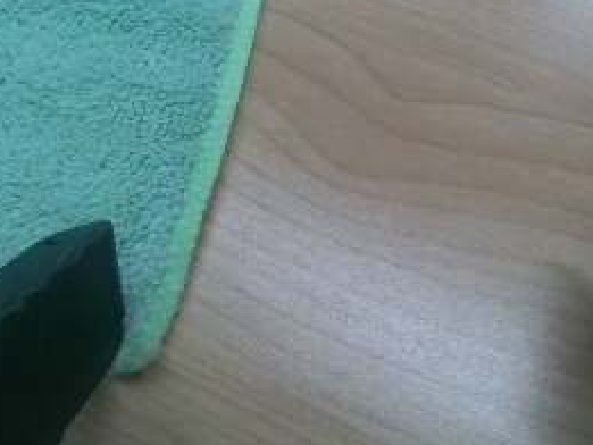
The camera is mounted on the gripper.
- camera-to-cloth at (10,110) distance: 12.3cm
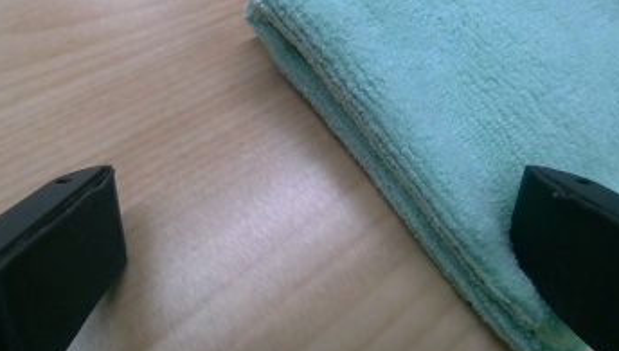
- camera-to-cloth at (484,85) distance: 10.2cm
